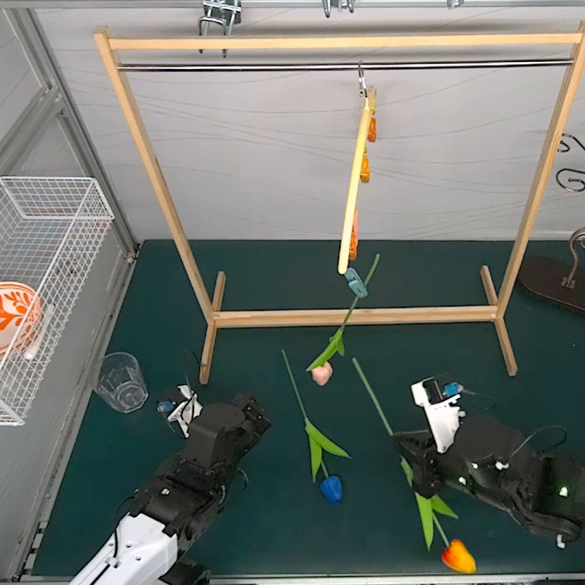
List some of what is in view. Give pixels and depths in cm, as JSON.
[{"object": "blue tulip flower", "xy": [333, 489], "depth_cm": 83.9}, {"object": "white wire basket", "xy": [25, 248], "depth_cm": 78.9}, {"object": "brown metal mug tree", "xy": [545, 279], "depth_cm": 114.5}, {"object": "clear drinking glass", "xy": [121, 384], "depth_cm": 98.8}]
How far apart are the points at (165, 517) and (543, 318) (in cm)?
83.7
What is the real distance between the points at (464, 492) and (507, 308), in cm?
50.1
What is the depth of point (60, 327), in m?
0.690
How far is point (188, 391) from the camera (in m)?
0.768
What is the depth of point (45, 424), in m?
0.942
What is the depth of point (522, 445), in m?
0.554
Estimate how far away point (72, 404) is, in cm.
102.8
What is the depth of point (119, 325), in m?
1.097
